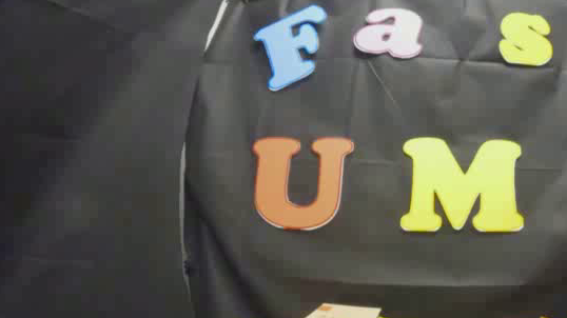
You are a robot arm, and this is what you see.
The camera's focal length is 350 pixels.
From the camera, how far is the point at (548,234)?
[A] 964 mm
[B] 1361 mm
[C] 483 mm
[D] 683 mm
D

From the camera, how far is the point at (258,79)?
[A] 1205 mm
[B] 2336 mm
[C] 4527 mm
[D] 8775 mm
A

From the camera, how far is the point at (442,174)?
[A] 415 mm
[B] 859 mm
B

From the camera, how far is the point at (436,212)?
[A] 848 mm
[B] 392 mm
A

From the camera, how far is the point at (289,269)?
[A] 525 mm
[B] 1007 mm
B

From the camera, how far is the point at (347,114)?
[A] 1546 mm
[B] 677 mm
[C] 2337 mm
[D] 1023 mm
D

